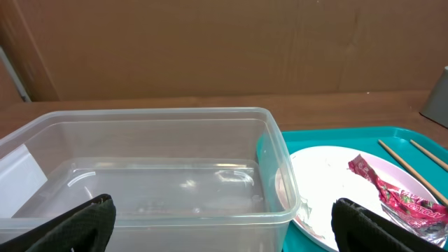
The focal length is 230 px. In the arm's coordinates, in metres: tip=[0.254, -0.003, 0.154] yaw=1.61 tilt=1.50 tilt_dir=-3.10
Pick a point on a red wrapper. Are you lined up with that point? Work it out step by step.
Red wrapper: pixel (422, 214)
Where the gripper would land, going straight down: below the image
Gap right in the image ~ 0.217 m
Gap up in the image ~ 0.102 m
Image right, in the arm's axes = (cos(yaw), sin(yaw)) = (cos(1.61), sin(1.61)) = (-0.039, 0.999)
Image up, in the arm's axes = (-sin(yaw), cos(yaw)) = (-0.999, -0.039)
Move = gap right * image right + gap up * image up = 0.217 * (-0.039, 0.999) + 0.102 * (-0.999, -0.039) = (-0.110, 0.213) m
Goal = tip + move = (0.254, -0.003) + (-0.110, 0.213) = (0.144, 0.210) m
Length of the move = sqrt((-0.110)**2 + 0.213**2) = 0.240 m
Lined up (within 0.02 m)? 0.240 >= 0.02, so no
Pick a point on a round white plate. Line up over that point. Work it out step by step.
Round white plate: pixel (338, 156)
Where the gripper would land, going straight down: below the image
Gap right in the image ~ 0.181 m
Gap up in the image ~ 0.225 m
Image right, in the arm's axes = (cos(yaw), sin(yaw)) = (cos(1.61), sin(1.61)) = (-0.039, 0.999)
Image up, in the arm's axes = (-sin(yaw), cos(yaw)) = (-0.999, -0.039)
Move = gap right * image right + gap up * image up = 0.181 * (-0.039, 0.999) + 0.225 * (-0.999, -0.039) = (-0.232, 0.172) m
Goal = tip + move = (0.254, -0.003) + (-0.232, 0.172) = (0.022, 0.169) m
Length of the move = sqrt((-0.232)**2 + 0.172**2) = 0.289 m
Lined up before the move (within 0.02 m)? 0.289 >= 0.02, so no
